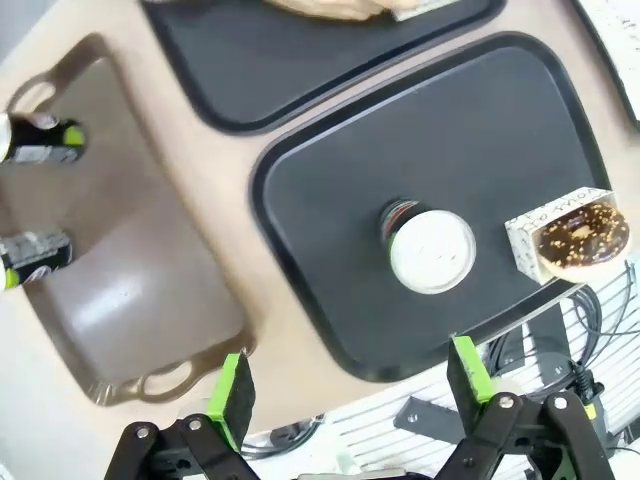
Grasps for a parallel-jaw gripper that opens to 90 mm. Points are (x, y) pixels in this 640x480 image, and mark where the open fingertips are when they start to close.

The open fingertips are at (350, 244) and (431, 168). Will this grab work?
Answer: No

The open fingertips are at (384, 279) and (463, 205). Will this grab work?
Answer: Yes

